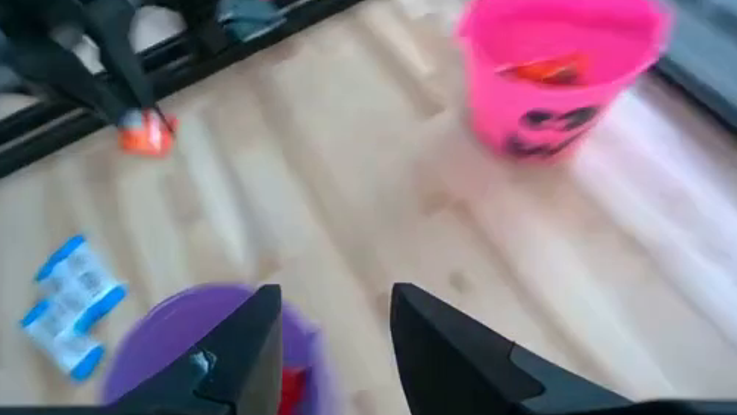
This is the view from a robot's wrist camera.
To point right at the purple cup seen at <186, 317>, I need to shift 9.4 cm to the left and 12.1 cm down.
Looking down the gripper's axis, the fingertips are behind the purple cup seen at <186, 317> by 19.8 cm.
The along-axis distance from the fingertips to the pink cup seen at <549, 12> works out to 37.6 cm.
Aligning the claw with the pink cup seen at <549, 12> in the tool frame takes 21.1 cm to the right and 8.8 cm up.
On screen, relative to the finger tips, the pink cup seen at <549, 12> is higher.
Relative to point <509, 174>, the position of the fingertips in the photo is lower.
